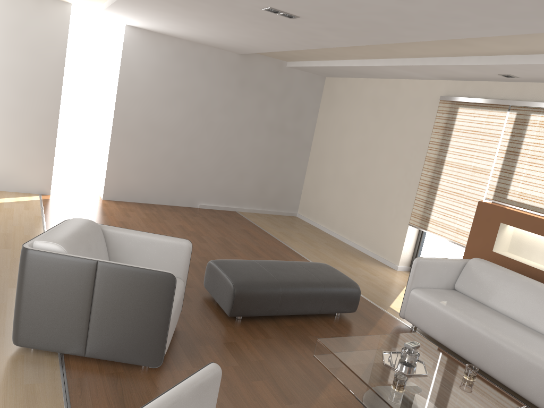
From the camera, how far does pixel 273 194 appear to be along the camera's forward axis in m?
8.27

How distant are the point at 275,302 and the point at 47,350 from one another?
1.73 metres

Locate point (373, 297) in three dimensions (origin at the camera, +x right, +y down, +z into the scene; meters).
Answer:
(1.08, 1.00, 5.02)

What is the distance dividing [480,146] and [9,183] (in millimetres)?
5991

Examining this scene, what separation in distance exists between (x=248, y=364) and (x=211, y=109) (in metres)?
4.98

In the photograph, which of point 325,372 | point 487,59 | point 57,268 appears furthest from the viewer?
point 487,59

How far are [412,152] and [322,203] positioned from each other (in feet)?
6.89

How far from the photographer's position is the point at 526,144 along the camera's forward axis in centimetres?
483

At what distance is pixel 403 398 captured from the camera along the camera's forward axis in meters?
2.57

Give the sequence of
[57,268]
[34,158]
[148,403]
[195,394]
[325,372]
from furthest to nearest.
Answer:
1. [34,158]
2. [325,372]
3. [57,268]
4. [195,394]
5. [148,403]

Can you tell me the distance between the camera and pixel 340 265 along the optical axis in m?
6.00

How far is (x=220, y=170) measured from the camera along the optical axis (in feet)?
25.3

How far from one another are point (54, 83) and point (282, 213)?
4.17 meters

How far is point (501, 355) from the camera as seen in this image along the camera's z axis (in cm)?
350

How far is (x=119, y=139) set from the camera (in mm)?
6865

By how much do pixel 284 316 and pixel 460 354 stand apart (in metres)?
1.47

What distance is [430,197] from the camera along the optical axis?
588 cm

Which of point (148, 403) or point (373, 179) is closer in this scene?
point (148, 403)

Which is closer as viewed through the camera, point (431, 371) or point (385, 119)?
point (431, 371)

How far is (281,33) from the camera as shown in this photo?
491 centimetres

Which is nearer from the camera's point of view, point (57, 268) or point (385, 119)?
point (57, 268)

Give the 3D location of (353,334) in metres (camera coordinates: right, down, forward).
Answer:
(0.69, 1.11, 3.99)

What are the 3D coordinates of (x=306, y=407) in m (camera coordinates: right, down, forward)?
(0.21, 1.22, 2.83)
